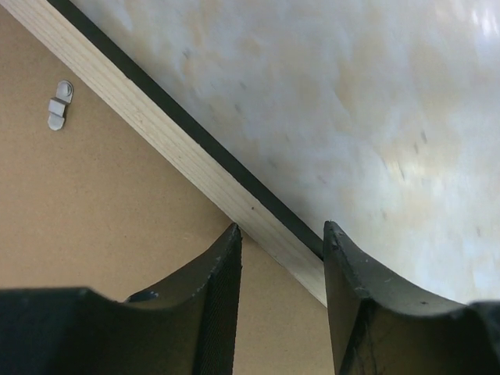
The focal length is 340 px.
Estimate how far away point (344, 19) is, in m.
0.14
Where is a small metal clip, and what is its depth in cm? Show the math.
Pixel: (58, 101)
Edges: (51, 129), (67, 80)
Size in pixels = √((67 - 51)² + (129 - 80)²) = 52 px
Real size ≈ 2.5 cm
Depth = focal length × real size / size in pixels = 340 × 2.5 / 52 = 16.3 cm
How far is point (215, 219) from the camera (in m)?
0.16
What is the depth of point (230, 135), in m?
0.16
